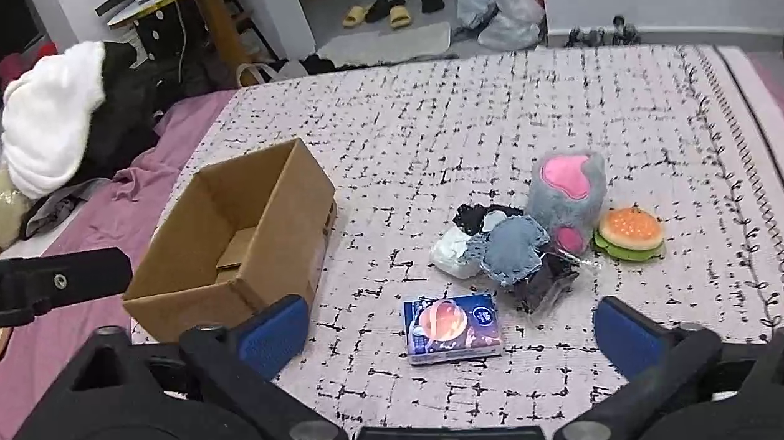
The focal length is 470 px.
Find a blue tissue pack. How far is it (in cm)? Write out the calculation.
Location: (450, 328)
Opposite edges: (406, 333), (497, 322)
Apparent size = sqrt((497 - 406)**2 + (333 - 322)**2) = 92 px
Physical size ~ 6.9 cm
Depth = focal length * physical size / apparent size = 470 * 6.9 / 92 = 35.2 cm
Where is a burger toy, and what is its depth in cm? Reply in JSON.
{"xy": [626, 233], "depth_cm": 36.5}
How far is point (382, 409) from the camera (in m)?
0.310
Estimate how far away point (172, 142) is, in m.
0.775
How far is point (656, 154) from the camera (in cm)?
45.9
